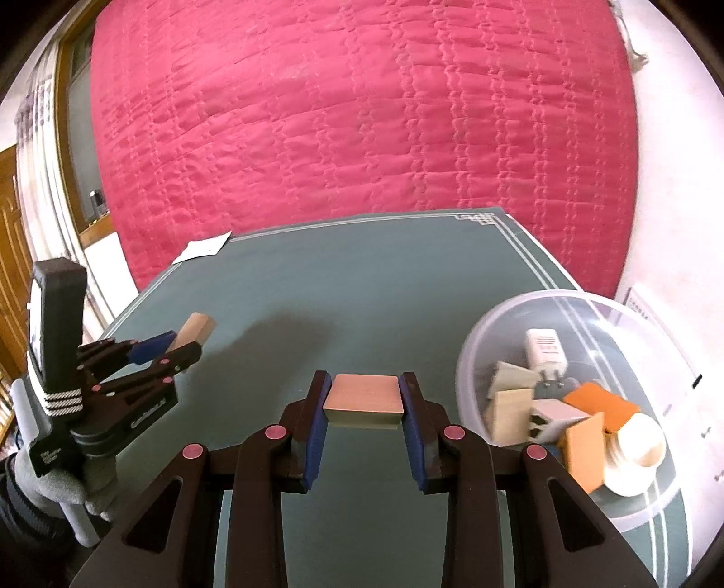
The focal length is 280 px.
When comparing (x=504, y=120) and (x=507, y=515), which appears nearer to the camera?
(x=507, y=515)

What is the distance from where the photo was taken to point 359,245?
0.454 metres

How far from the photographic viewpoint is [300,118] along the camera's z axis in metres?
0.504

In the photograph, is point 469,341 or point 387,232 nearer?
point 469,341

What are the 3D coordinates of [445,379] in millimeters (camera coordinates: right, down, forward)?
(67, 58, 214)

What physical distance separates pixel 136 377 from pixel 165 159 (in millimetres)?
741

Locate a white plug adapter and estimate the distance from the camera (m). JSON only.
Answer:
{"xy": [545, 348], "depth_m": 0.188}

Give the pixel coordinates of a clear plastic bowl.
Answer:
[498,317]

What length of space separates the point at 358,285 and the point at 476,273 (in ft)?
0.500

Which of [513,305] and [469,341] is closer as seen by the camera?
[469,341]

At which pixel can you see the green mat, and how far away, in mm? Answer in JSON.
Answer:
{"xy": [362, 281], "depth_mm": 359}

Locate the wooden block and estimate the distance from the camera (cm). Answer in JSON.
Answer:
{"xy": [197, 329], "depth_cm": 22.1}

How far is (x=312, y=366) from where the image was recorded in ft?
0.814

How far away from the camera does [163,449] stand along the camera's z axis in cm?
17.9

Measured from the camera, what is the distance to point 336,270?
39.2cm

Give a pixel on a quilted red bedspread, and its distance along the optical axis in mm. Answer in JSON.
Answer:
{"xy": [362, 113], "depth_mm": 489}

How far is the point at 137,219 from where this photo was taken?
25.99 inches

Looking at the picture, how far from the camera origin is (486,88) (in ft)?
1.374

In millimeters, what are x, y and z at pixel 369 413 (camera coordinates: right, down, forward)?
(2, 38, 95)

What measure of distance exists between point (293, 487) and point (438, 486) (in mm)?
39

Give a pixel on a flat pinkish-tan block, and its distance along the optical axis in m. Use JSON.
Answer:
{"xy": [363, 398], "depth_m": 0.103}

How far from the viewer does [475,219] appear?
494 mm

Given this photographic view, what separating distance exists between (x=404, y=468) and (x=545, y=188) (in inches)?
26.32
